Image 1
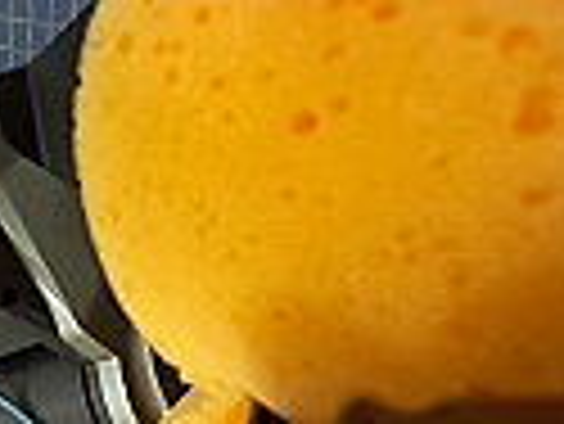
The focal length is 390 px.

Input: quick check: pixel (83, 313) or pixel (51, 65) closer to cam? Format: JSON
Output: {"answer": "pixel (83, 313)"}
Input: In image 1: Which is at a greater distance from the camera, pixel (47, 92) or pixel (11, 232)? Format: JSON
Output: {"answer": "pixel (47, 92)"}
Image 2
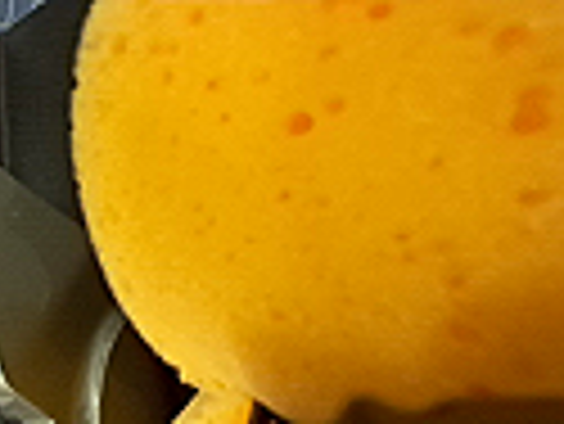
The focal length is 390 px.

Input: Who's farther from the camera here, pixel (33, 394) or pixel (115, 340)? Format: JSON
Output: {"answer": "pixel (115, 340)"}
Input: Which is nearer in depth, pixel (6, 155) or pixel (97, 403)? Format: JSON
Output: {"answer": "pixel (97, 403)"}
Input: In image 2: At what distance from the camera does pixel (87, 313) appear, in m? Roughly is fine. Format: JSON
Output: {"answer_m": 0.16}
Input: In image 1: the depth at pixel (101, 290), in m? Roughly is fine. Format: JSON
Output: {"answer_m": 0.19}
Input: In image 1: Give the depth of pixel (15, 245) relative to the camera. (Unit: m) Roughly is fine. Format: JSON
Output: {"answer_m": 0.18}
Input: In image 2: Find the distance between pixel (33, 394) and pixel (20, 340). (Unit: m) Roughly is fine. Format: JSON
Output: {"answer_m": 0.02}
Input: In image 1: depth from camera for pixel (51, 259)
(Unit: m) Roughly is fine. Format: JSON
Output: {"answer_m": 0.18}
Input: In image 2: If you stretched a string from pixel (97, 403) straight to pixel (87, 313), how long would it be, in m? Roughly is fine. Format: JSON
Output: {"answer_m": 0.04}
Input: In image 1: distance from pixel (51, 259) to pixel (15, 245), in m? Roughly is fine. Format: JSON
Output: {"answer_m": 0.02}
